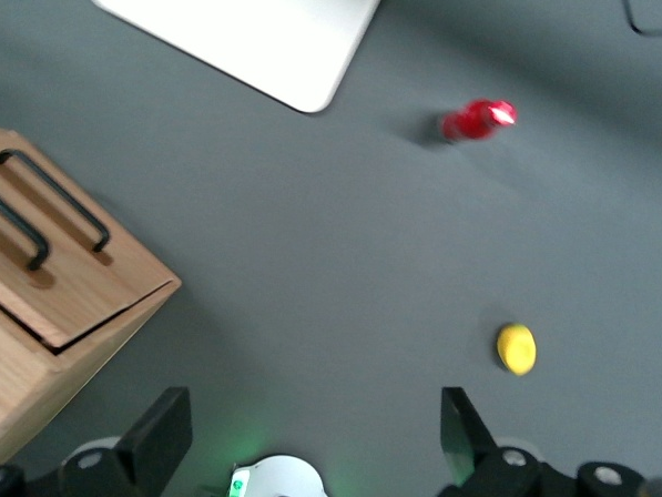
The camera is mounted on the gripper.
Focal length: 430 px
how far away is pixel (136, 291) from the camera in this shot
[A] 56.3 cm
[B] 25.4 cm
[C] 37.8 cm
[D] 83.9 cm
[A]
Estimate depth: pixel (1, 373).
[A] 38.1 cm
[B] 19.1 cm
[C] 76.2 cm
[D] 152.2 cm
[A]
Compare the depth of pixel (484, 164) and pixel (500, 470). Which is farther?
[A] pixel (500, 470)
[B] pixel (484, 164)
[B]
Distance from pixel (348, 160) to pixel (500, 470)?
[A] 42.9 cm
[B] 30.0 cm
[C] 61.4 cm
[C]
